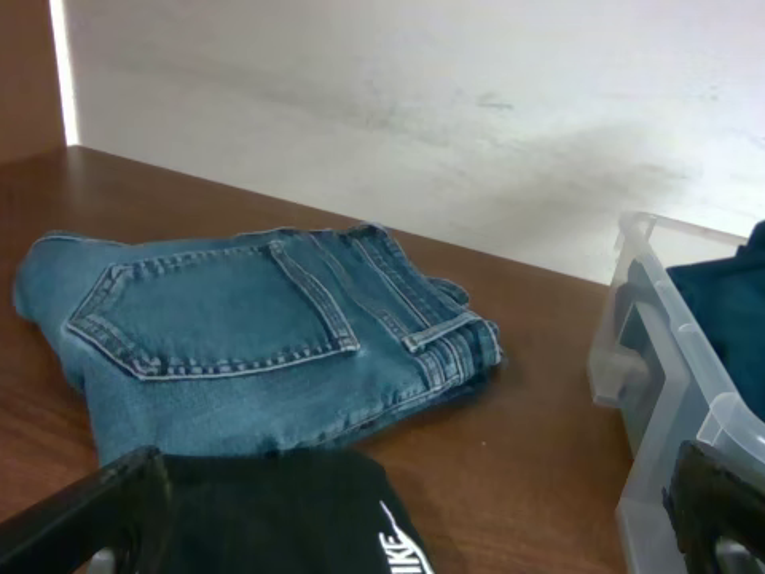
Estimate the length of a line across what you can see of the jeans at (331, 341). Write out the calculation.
Real span ≈ 26.5 cm
Endpoints: (52, 349), (495, 337)
Span in pixels = √((495 − 52)² + (349 − 337)²) = 443 px
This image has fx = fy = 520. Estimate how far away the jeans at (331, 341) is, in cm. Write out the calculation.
Distance = focal length × real span / span in pixels = 520 × 26.5 / 443 = 31.1 cm
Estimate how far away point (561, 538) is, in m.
0.297
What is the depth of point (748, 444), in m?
0.198
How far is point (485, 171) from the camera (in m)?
0.595
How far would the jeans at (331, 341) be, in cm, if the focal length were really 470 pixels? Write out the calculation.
Distance = focal length × real span / span in pixels = 470 × 26.5 / 443 = 28.1 cm
